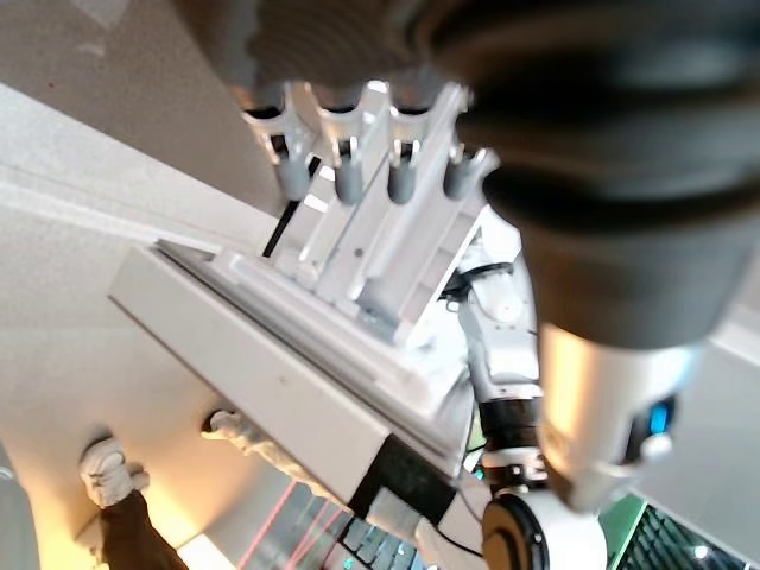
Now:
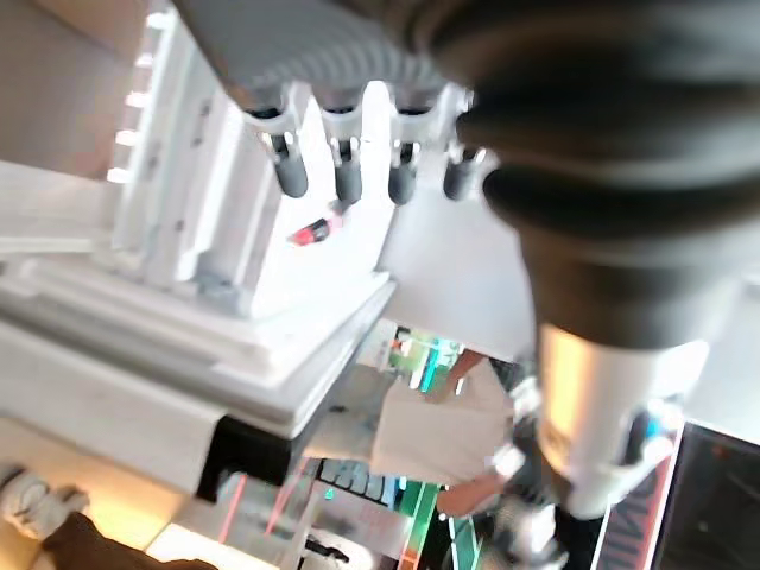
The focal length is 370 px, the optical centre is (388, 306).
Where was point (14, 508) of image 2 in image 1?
[93, 469]
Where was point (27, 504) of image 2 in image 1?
[104, 468]
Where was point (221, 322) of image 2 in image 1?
[376, 342]
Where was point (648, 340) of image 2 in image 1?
on the gripper
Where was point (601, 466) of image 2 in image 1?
on the gripper
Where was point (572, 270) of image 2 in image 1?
on the gripper
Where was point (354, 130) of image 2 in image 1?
on the gripper
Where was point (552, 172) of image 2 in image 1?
on the gripper
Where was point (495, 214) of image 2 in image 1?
on the gripper
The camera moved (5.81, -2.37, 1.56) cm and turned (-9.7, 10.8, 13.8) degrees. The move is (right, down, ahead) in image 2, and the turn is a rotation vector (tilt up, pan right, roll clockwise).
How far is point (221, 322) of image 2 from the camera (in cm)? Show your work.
Match in image 1: (376, 342)
Lens distortion: small
Without the rotation = (376, 342) rotated by (9.7, -10.8, -13.8) degrees = (307, 290)
Disparity in x = 307 − 221 = 86 px
Pixels from centre = 307 − 388 = -81 px
Depth = (focal length × move right − pixels from centre × move ahead) ÷ disparity = (370 × 5.81 − (-81) × 1.56) ÷ 86 = (2149.7 − (-126.36)) ÷ 86 = 2276.06 ÷ 86 = 26.5 cm
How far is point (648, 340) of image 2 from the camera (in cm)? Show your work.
Match in image 1: it moves with the camera, so can't triangulate
Depth ≈ 6.9 cm
